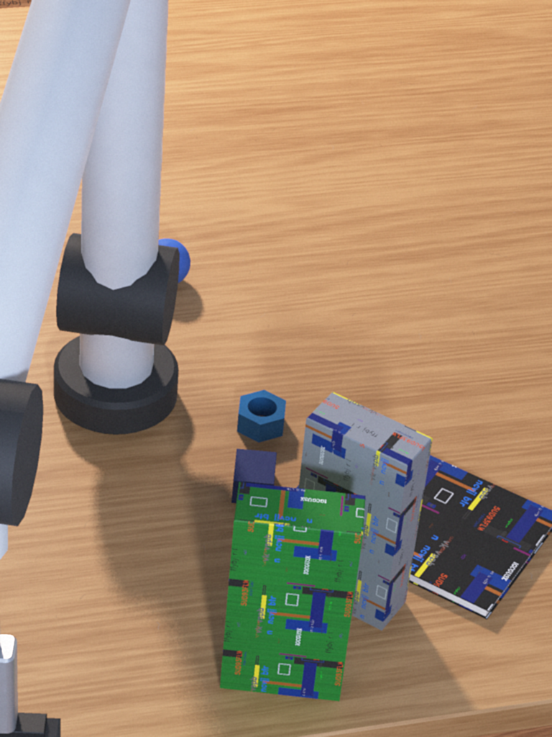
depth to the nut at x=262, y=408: 173 cm
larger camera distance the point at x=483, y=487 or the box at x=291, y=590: the point at x=483, y=487
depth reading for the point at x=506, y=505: 166 cm
